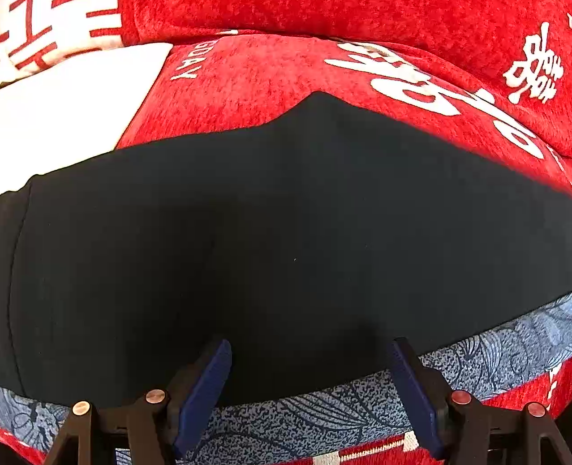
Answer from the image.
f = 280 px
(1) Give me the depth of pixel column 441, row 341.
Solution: I'd say 122 millimetres.
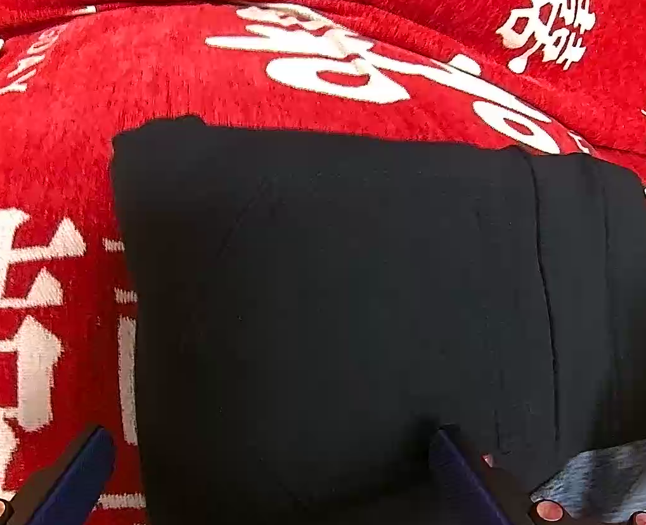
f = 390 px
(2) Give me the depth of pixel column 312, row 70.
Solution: I'd say 284 millimetres.
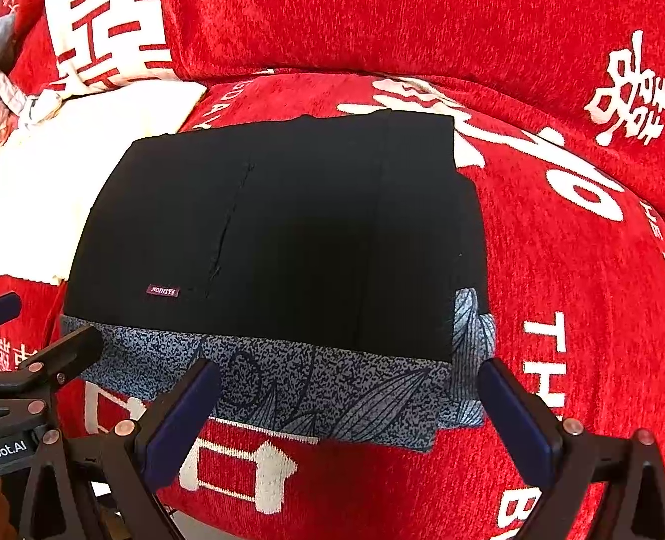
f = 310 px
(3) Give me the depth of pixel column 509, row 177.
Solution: I'd say 252 millimetres.
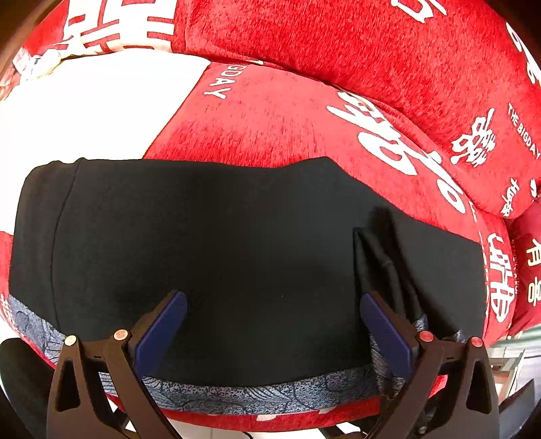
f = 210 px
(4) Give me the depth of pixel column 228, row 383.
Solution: I'd say 107 millimetres.
